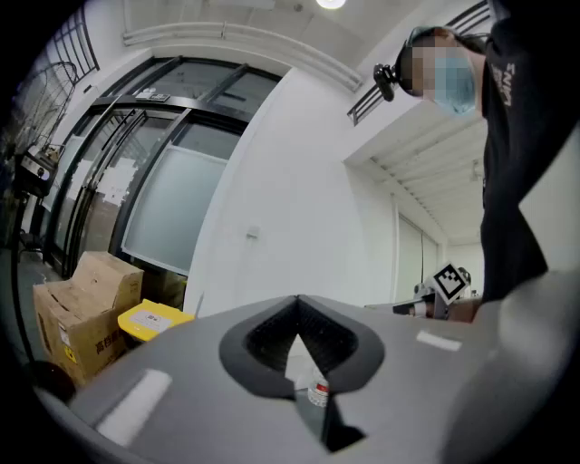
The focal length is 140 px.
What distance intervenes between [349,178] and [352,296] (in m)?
1.335

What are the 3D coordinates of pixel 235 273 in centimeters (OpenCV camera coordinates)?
(-40.3, 29.5, 90.1)

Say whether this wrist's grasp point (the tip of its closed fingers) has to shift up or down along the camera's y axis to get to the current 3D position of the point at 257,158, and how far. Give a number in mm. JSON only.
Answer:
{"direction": "up", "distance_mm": 692}

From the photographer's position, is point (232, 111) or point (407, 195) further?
point (407, 195)

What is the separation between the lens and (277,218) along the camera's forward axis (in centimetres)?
108.0

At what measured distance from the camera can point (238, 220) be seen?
96.2cm

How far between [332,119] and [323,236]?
5.633 feet

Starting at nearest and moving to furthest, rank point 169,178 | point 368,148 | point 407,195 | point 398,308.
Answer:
1. point 398,308
2. point 169,178
3. point 368,148
4. point 407,195

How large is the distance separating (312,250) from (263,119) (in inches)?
55.42

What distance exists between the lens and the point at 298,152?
125.9 centimetres

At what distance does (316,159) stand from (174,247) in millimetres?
1636

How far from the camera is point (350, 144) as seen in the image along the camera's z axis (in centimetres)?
143.2

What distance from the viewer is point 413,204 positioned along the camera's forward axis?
2084 mm

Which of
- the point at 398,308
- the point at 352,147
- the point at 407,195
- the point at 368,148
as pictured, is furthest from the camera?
the point at 407,195

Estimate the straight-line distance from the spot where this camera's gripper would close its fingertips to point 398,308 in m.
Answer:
0.206

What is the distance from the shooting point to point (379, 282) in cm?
147.8

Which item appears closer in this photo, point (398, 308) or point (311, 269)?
point (398, 308)

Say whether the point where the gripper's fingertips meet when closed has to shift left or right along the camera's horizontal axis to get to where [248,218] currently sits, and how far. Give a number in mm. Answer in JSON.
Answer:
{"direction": "left", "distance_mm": 334}

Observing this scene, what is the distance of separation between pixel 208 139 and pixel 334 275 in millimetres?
2042

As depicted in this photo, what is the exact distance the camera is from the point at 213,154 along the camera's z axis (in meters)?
1.277

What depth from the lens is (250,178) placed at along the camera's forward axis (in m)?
1.036

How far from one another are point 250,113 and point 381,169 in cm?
190.1

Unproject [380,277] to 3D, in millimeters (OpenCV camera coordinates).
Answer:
(1097, 580, 1494)

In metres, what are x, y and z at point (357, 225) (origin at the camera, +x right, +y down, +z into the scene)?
(0.722, -0.070, 1.433)

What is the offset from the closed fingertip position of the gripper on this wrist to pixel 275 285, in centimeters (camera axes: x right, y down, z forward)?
(-14.0, 35.4, 88.4)

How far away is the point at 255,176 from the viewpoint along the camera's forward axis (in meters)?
1.053

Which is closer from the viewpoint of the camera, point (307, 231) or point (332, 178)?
point (307, 231)
